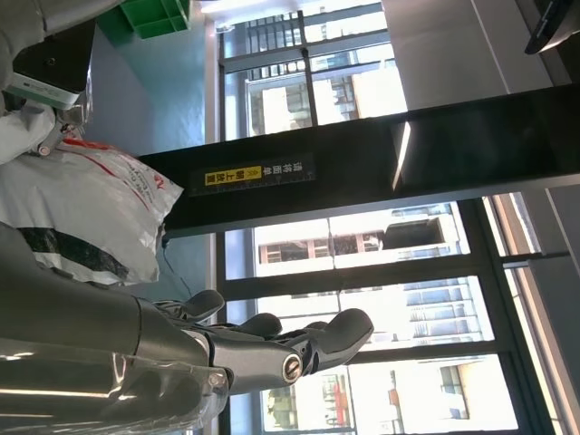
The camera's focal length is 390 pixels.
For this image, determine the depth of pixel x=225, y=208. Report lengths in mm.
Around 619 mm

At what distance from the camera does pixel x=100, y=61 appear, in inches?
Around 21.9 in

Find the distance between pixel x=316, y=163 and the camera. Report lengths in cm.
Around 62.0 cm

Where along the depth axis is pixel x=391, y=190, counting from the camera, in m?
Around 0.584 m

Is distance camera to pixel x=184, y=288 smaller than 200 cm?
Yep

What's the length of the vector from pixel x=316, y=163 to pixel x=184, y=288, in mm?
Around 435 mm

